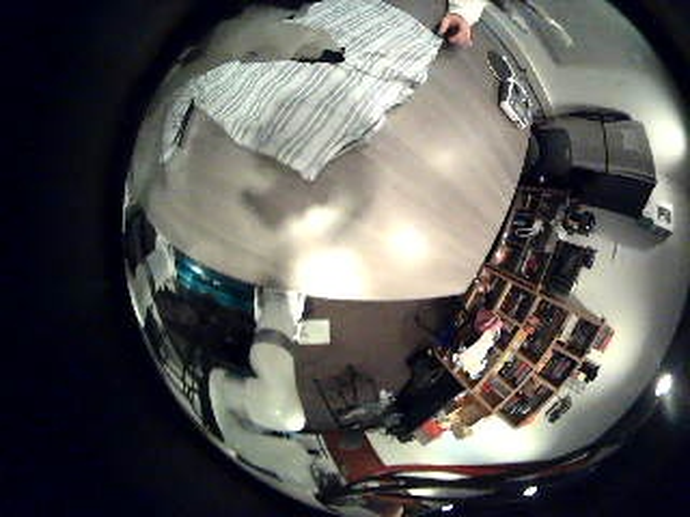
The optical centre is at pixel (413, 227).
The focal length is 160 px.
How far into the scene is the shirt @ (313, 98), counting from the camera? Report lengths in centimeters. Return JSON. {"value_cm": 20.7}
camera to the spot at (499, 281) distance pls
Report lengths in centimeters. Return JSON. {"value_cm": 199.6}
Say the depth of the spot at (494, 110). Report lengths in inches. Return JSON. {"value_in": 17.4}
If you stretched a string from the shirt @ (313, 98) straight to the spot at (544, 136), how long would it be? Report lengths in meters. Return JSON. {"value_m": 1.713}
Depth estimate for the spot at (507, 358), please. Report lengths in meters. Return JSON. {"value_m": 1.313}
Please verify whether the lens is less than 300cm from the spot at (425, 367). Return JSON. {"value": true}
